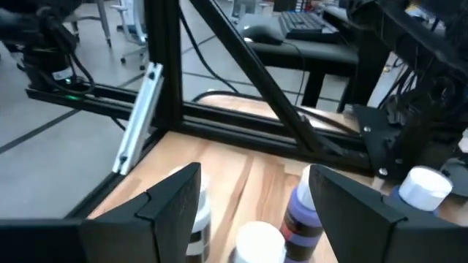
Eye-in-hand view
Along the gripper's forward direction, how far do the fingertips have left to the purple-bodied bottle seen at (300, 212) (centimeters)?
roughly 5.2 centimeters
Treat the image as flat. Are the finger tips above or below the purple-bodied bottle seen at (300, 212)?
above
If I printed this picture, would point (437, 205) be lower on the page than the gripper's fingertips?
yes
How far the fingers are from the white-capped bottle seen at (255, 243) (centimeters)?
roughly 4.4 centimeters
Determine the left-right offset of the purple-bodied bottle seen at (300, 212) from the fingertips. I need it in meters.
0.039 meters right
